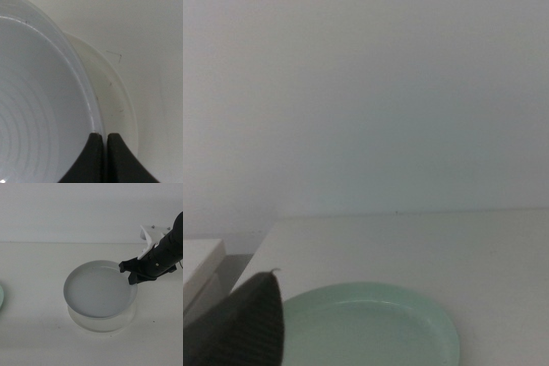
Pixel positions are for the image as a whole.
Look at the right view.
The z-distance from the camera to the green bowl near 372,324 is 42.3 cm.
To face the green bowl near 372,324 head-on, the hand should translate 3.7 cm left and 20.6 cm down.
